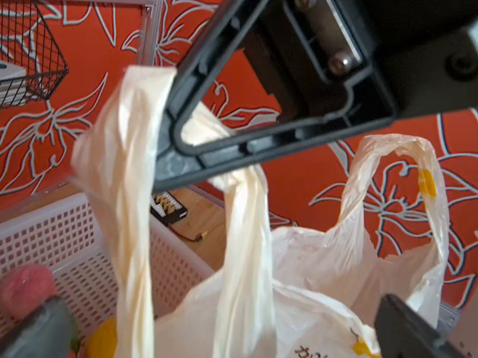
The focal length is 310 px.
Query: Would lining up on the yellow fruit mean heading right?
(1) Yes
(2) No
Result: (2)
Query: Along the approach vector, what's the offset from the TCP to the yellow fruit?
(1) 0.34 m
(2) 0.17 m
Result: (2)
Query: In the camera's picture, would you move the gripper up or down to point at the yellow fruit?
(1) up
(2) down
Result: (2)
